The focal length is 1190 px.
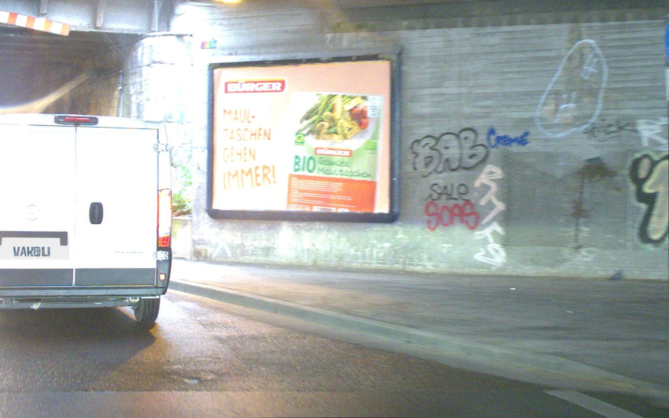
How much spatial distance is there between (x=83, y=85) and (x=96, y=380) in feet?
66.7

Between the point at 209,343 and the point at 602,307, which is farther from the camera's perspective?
the point at 602,307

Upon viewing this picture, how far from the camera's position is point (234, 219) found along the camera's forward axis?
21.4m

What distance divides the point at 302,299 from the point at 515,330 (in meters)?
3.91

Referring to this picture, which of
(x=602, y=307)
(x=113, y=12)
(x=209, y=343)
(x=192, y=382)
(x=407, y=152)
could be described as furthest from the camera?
(x=113, y=12)

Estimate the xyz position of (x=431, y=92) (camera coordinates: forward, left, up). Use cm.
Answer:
(1960, -163, 183)

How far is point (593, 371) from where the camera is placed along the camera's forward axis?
9745 mm

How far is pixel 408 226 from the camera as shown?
1982cm

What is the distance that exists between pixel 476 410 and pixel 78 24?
1792cm

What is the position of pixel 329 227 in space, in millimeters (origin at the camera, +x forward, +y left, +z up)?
(20554, 51, -387)

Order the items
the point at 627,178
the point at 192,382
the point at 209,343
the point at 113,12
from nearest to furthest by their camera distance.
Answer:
the point at 192,382, the point at 209,343, the point at 627,178, the point at 113,12

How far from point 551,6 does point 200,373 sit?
1079 cm

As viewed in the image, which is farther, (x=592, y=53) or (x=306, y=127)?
(x=306, y=127)

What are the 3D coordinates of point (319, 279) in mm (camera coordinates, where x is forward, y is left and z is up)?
(18634, 196, -1165)

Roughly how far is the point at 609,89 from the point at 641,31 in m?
0.97

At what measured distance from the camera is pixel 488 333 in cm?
1181

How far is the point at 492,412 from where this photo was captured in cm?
838

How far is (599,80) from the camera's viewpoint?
715 inches

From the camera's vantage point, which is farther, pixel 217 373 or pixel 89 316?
pixel 89 316

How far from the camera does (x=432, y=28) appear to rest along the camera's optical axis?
19529mm

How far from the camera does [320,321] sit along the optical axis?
530 inches

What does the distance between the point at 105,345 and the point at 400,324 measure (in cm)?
311

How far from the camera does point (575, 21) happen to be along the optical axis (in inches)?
723
